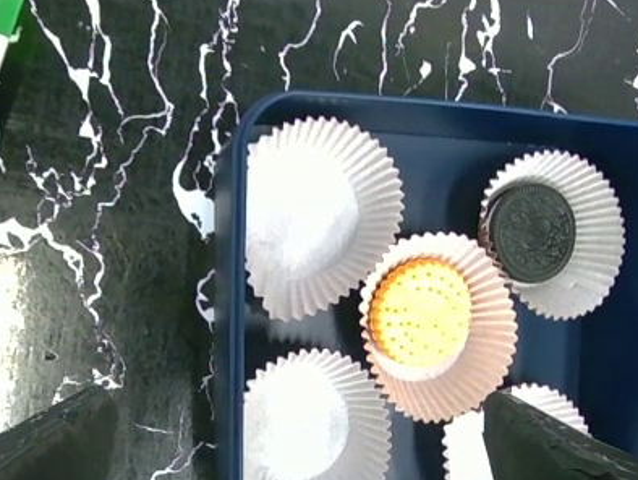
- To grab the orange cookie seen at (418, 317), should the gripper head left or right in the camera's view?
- right
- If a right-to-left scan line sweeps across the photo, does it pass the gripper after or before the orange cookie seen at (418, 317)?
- after
